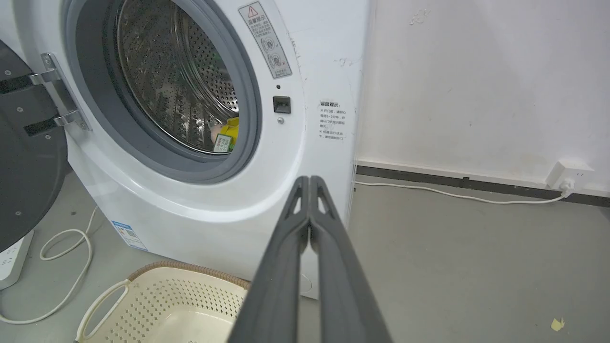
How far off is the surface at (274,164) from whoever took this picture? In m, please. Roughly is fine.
0.36 metres
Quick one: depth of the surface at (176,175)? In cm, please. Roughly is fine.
44 centimetres
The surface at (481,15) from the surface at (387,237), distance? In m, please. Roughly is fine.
0.64 metres
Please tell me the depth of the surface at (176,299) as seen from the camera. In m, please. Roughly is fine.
0.53 metres
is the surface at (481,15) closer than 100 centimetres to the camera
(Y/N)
Y
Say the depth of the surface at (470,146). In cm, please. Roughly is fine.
75 centimetres
